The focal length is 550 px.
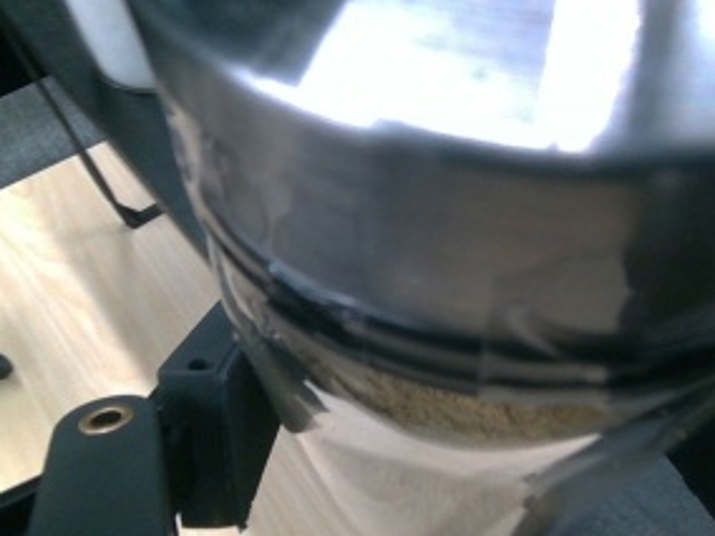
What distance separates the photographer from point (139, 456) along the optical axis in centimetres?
6.3

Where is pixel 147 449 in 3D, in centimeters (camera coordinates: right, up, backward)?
(-2.4, -2.1, -6.4)

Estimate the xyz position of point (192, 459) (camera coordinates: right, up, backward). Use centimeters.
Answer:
(-2.2, -2.6, -7.7)

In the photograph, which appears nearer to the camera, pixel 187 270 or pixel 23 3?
pixel 23 3

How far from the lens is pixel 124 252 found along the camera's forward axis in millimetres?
443

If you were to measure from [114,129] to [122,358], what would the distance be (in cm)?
23.6

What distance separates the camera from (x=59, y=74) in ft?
0.711

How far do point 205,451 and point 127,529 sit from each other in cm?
2.3

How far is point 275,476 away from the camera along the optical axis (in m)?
0.341

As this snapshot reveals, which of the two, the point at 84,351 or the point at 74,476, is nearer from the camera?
the point at 74,476

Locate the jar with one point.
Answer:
(479, 222)

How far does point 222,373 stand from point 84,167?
483 millimetres

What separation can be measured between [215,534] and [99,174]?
0.288m

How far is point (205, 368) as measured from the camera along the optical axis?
0.078 metres

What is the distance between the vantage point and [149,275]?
1.408 feet

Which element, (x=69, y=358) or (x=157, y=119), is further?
(x=69, y=358)

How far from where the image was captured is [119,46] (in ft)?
0.630

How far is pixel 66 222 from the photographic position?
0.462m
